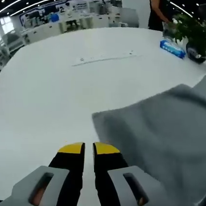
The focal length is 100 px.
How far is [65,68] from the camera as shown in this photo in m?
0.319

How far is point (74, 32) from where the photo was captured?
2.212ft

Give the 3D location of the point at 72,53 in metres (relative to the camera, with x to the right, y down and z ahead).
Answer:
(-0.125, -0.212, 0.391)

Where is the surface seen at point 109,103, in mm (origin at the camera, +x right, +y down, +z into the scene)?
(14, 2, 227)

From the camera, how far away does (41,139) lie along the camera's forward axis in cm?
16.8

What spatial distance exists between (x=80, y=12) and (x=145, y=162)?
3347mm

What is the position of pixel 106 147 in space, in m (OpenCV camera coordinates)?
(0.005, 0.046, 0.099)

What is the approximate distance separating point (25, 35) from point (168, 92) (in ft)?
8.603

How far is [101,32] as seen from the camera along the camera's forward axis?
61.4cm

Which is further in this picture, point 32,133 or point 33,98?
point 33,98

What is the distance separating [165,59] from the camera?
0.386 meters

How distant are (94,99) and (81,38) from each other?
0.501 m

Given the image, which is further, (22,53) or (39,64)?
(22,53)

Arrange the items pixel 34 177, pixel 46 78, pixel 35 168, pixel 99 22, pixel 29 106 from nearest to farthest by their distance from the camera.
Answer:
pixel 34 177 < pixel 35 168 < pixel 29 106 < pixel 46 78 < pixel 99 22

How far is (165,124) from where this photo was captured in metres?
0.190

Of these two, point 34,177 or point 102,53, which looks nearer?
point 34,177

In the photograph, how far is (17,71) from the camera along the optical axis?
0.338 meters

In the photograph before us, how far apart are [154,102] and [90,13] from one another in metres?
3.187

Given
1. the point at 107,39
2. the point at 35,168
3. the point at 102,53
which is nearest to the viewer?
the point at 35,168

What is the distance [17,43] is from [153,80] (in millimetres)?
2466

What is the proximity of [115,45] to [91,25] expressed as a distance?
2.293 metres

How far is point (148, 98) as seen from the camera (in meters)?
0.233

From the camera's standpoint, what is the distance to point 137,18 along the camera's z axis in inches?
65.25
